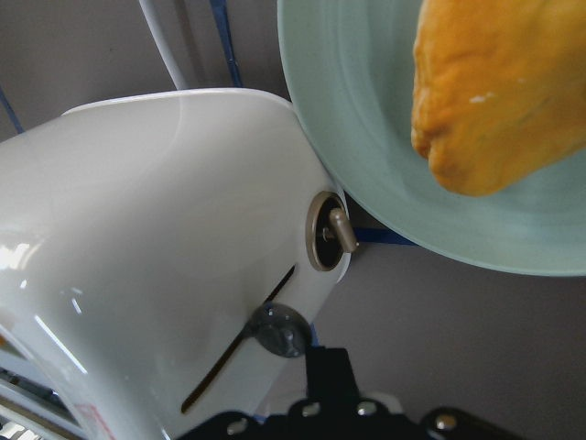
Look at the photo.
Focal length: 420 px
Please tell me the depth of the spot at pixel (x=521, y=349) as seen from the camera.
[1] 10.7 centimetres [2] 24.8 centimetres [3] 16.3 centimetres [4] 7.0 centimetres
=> 2
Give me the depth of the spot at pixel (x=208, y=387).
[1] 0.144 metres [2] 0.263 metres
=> 1
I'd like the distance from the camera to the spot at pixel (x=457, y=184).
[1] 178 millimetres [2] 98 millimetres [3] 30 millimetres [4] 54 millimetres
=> 1
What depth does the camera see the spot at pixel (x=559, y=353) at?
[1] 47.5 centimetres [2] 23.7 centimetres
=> 2
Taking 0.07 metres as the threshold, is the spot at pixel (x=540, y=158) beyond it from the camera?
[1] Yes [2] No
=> 1
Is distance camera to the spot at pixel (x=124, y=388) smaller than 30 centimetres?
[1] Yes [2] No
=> 1
